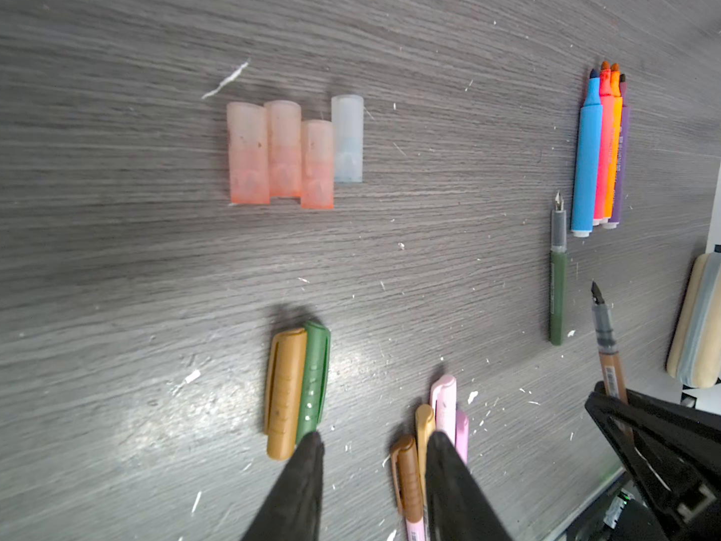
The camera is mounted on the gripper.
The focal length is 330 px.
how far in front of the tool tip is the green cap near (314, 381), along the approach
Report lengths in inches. 2.4 inches
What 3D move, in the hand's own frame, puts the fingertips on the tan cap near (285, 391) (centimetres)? 3.8 centimetres to the left, 3.0 centimetres down, 5.1 centimetres forward
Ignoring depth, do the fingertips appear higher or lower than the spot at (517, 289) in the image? Lower
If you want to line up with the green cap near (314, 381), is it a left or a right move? Left
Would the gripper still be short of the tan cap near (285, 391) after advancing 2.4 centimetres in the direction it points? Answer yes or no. Yes
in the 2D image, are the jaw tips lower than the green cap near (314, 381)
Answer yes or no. Yes
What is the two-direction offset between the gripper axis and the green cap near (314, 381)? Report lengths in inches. 1.0 inches to the left, 1.3 inches down
